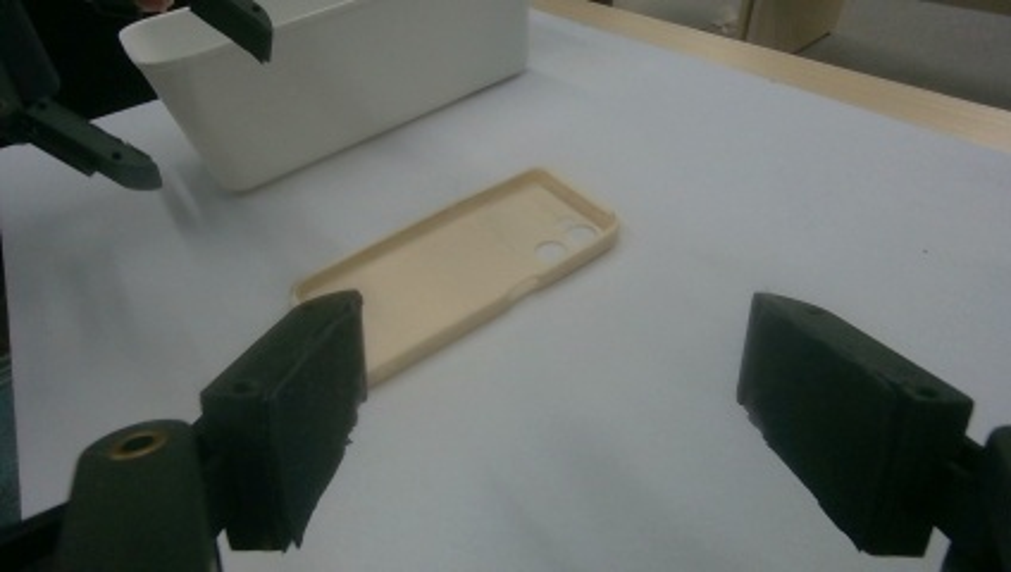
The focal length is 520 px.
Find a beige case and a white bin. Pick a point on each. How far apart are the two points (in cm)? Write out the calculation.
Beige case: at (447, 272), depth ≈ 28.0 cm
White bin: at (377, 60), depth ≈ 35.2 cm
Gap in the image plane ≈ 15.7 cm
Depth gap = 35.2 − 28.0 = 7.2 cm
Straight-line distance = √(gap in the image plane² + depth gap²) = √(15.7² + 7.2²) = 17.3 cm
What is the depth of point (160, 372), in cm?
25.1
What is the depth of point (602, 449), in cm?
20.2
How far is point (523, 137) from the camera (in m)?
0.368
